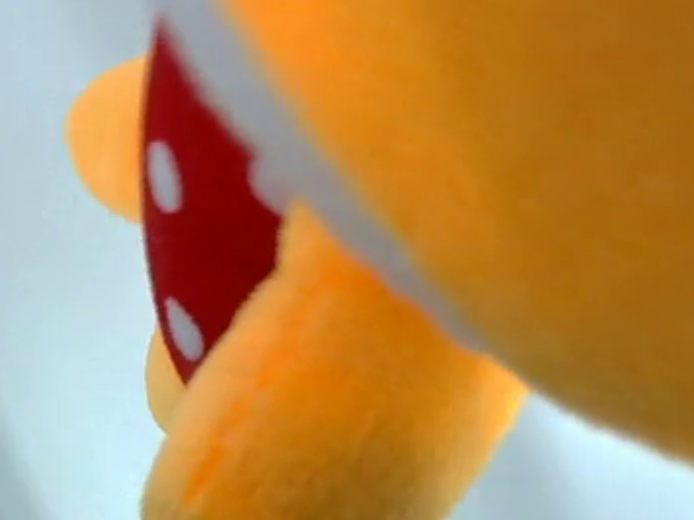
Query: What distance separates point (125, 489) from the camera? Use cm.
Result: roughly 29 centimetres
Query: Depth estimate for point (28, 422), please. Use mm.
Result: roughly 287 millimetres
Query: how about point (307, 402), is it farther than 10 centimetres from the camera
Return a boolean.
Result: false
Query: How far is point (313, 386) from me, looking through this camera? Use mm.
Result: roughly 64 millimetres
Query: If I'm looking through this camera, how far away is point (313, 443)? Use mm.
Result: roughly 63 millimetres
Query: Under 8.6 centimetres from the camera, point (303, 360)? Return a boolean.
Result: true
